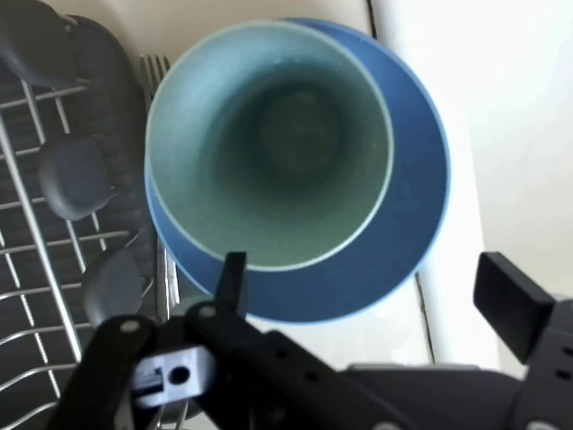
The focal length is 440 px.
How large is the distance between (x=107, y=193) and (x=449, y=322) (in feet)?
0.78

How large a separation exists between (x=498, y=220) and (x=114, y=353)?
46.4cm

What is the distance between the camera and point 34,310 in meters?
0.33

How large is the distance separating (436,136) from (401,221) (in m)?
0.06

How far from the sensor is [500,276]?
0.475 feet

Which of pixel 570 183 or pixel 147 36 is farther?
pixel 570 183

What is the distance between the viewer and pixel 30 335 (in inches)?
13.16

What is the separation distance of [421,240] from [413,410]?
17.5 cm

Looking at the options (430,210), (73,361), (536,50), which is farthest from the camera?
(536,50)

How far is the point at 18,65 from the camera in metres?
0.17

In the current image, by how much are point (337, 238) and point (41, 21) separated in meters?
0.16

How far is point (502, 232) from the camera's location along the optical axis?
0.48 m

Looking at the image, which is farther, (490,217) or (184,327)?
(490,217)

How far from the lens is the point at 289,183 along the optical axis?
29.5 centimetres

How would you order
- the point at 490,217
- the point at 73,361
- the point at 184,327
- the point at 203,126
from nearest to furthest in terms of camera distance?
1. the point at 184,327
2. the point at 203,126
3. the point at 73,361
4. the point at 490,217

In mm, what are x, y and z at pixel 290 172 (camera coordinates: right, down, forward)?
(3, -29, 302)

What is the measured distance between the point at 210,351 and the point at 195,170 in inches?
4.88

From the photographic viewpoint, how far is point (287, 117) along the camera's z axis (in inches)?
11.48

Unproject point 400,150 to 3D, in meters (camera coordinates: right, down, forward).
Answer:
(0.069, -0.039, 0.267)

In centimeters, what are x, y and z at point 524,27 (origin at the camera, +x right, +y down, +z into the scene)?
(23.0, -18.2, 42.8)

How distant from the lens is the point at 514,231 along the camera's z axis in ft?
1.57

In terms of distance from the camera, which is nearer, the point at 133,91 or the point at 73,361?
the point at 133,91

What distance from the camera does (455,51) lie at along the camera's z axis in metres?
0.28
